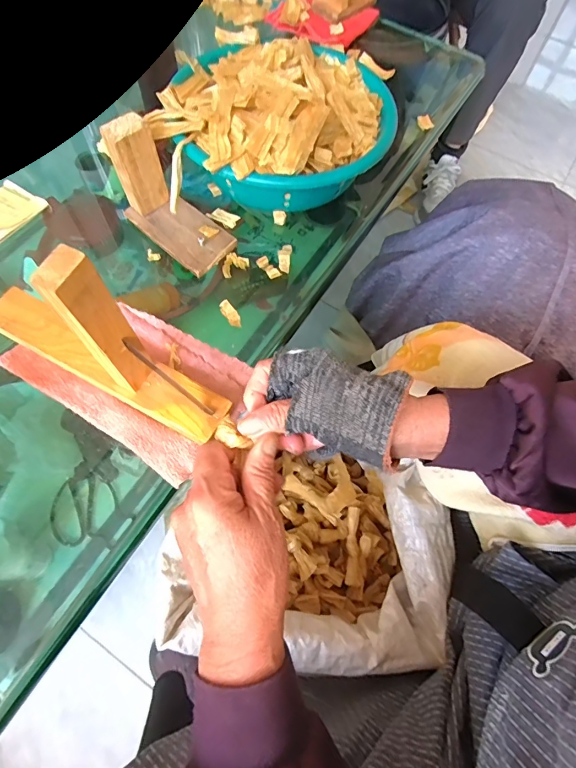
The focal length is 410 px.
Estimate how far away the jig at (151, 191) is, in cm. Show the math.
Edges: (101, 126), (211, 269)
Physical span: about 19.3 cm
Apparent span = sqrt((211 - 101)^2 + (269 - 126)^2) = 180 px
Distance = focal length * physical span / apparent span = 410 * 19.3 / 180 = 44.0 cm
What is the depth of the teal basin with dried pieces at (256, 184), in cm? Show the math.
Edges: (169, 85), (387, 85)
Physical span: about 25.7 cm
Apparent span = 387 - 169 = 218 px
Distance = focal length * physical span / apparent span = 410 * 25.7 / 218 = 48.3 cm
